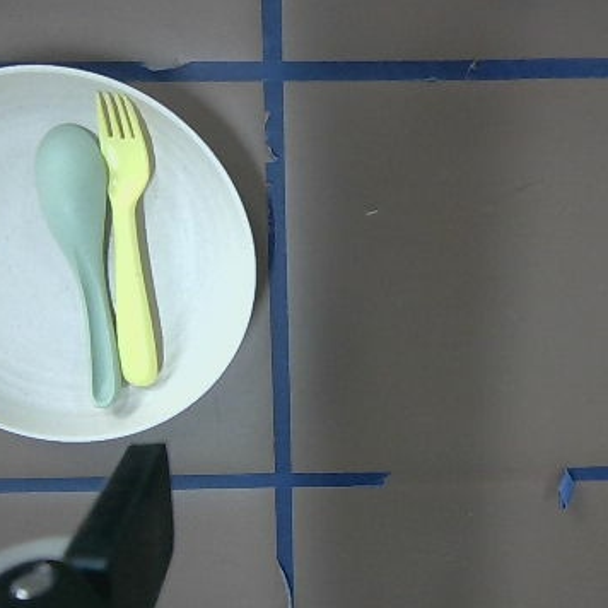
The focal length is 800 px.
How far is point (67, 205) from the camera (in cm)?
40.8
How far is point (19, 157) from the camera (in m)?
0.415
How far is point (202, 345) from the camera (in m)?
0.436
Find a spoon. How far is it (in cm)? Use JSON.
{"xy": [72, 180], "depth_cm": 40.7}
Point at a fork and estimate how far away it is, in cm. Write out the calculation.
Pixel: (122, 137)
Edge pixels: (120, 94), (146, 385)
Size in the image = sqrt((146 - 120)^2 + (385 - 94)^2) = 292 px
True size: about 15.5 cm
Depth = focal length * true size / size in the image = 800 * 15.5 / 292 = 42.5 cm
